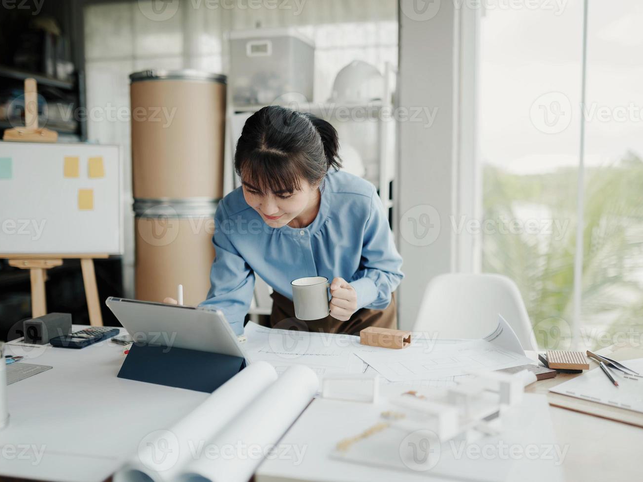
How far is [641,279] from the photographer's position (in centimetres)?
304

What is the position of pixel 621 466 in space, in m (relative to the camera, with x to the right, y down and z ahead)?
(0.42, 0.32, 0.74)

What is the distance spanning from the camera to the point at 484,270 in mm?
3593

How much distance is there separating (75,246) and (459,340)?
194cm

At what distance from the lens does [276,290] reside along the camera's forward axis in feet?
5.37

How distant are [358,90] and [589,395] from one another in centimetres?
203

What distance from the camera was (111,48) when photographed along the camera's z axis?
3788 mm

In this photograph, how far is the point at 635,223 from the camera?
3083 mm

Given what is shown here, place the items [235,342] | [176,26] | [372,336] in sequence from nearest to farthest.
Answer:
[235,342], [372,336], [176,26]

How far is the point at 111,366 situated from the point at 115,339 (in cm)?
21

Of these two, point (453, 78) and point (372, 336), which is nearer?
point (372, 336)

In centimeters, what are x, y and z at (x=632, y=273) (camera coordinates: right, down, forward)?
(180, 19, 306)

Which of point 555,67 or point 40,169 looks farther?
point 555,67

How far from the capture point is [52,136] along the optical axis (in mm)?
2522

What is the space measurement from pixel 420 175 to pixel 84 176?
1641 millimetres

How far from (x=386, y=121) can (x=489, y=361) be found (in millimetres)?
1707

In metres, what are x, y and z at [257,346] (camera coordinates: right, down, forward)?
(-0.16, 0.25, 1.28)

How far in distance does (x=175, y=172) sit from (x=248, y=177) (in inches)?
65.3

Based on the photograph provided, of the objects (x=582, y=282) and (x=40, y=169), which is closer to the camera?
(x=40, y=169)

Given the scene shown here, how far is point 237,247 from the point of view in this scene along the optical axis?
1494 mm

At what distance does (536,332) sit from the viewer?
3.47 meters

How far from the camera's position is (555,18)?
2961 millimetres

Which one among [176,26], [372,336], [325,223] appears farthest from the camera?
[176,26]
